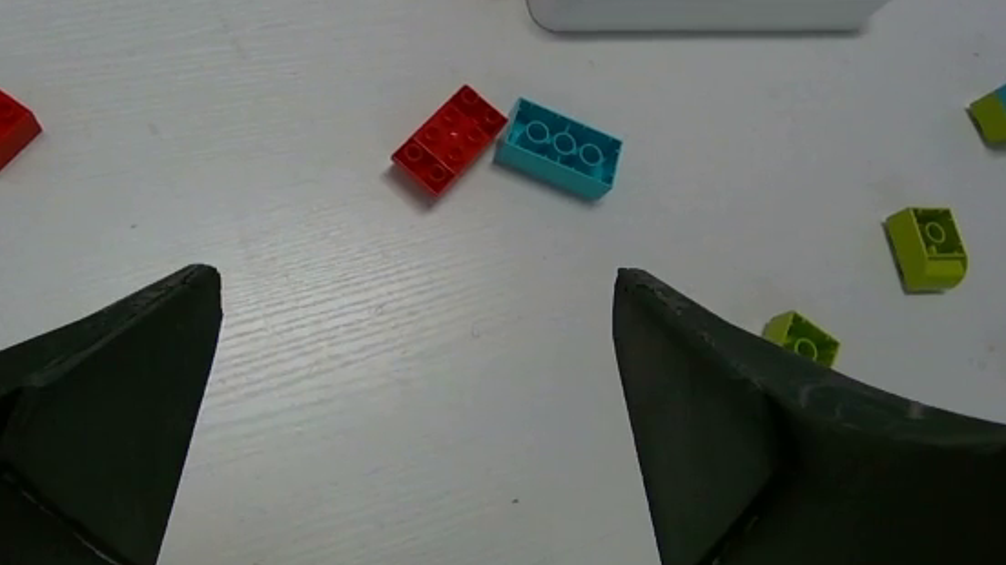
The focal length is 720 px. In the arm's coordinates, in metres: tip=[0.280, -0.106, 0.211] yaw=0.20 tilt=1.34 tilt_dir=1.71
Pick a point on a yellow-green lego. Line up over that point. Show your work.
Yellow-green lego: at (928, 246)
Going straight down, the gripper lands at: (314, 422)
Gap right in the picture ≈ 0.355 m
Gap up in the picture ≈ 0.114 m
Picture right, in the arm's axes = (cos(yaw), sin(yaw)) = (cos(0.20), sin(0.20)) = (0.980, 0.199)
Picture up, in the arm's axes = (-sin(yaw), cos(yaw)) = (-0.199, 0.980)
Move = gap right × picture right + gap up × picture up = 0.355 × (0.980, 0.199) + 0.114 × (-0.199, 0.980) = (0.325, 0.182) m
New position = tip + move = (0.280, -0.106) + (0.325, 0.182) = (0.605, 0.076) m
Length of the move = √(0.325² + 0.182²) = 0.372 m
Already lined up (within 0.02 m)? 0.372 ≥ 0.02, so no
